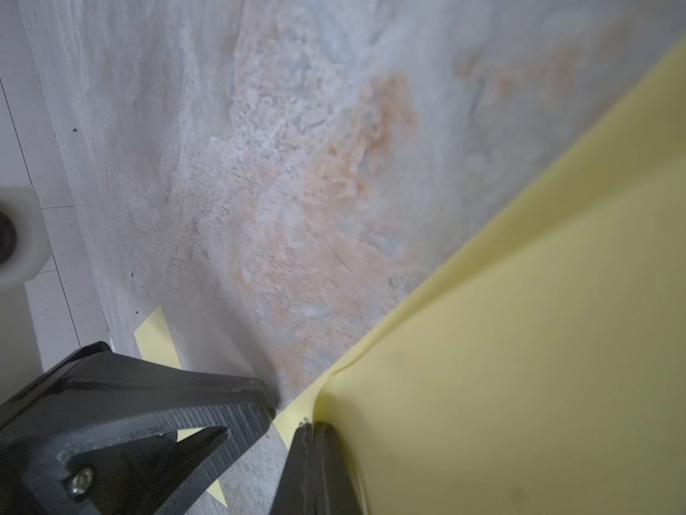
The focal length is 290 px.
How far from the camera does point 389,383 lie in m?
0.073

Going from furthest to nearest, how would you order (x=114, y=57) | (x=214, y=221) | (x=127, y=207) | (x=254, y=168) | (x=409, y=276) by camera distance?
(x=127, y=207)
(x=114, y=57)
(x=214, y=221)
(x=254, y=168)
(x=409, y=276)

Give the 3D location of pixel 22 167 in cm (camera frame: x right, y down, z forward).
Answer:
(-54.0, -14.2, 43.7)

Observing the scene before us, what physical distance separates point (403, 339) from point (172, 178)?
0.448 feet

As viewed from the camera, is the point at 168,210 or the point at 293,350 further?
the point at 168,210

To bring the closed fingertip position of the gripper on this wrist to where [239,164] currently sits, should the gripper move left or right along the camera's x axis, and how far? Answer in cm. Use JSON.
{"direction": "left", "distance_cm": 2.7}

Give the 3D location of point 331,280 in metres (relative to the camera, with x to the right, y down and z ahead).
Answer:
(-0.004, 0.006, 0.080)

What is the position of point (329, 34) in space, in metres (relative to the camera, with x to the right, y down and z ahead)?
(-0.004, -0.046, 0.066)

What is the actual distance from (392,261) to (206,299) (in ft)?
0.368

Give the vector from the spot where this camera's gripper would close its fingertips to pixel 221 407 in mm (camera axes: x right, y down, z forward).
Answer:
(-38, 0, 15)

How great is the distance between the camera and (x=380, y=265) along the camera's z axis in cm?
6.9

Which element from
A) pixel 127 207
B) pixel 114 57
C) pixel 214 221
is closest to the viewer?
pixel 214 221

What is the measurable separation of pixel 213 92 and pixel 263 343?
0.089 meters

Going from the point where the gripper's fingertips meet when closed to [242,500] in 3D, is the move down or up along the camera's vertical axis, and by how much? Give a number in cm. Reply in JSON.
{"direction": "down", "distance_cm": 8.6}

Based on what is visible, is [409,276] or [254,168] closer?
[409,276]

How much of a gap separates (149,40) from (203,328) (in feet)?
0.433

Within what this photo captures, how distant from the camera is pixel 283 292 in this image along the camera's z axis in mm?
96

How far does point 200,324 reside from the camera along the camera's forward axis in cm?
15.4

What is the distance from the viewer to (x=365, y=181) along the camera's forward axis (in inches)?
2.65

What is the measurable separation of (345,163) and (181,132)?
95mm

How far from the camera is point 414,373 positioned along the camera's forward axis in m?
0.067

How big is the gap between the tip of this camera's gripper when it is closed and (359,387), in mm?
28

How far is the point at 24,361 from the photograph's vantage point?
0.344 feet

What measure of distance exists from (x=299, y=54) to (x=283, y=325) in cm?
7.5

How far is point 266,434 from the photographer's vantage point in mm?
125

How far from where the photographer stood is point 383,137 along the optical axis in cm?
6.3

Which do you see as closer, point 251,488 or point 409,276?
point 409,276
